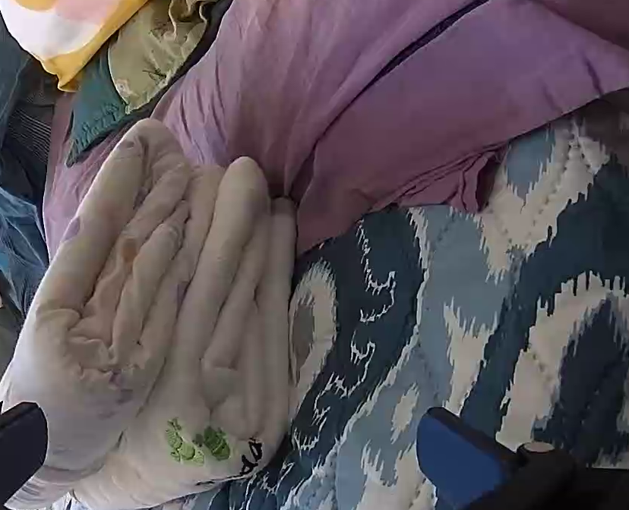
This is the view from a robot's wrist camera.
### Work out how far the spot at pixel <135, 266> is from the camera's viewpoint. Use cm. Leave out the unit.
22.9

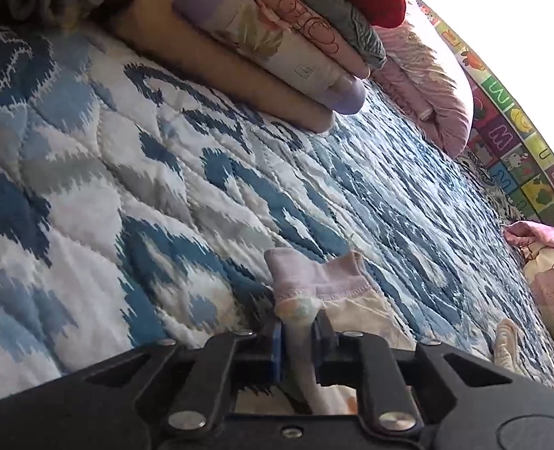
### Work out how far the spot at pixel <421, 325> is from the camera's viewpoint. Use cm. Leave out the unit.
24.4

